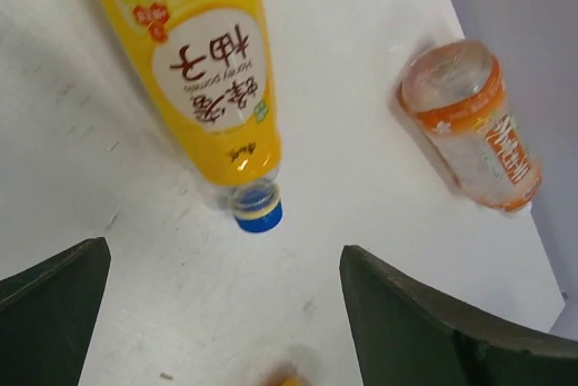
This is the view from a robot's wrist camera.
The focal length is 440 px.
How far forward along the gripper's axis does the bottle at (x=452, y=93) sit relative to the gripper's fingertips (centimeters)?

16.3 centimeters

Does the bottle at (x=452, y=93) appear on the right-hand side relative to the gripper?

yes

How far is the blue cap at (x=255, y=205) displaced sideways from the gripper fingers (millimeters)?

right: 14 millimeters

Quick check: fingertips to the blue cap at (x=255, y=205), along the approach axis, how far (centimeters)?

7.5 centimeters

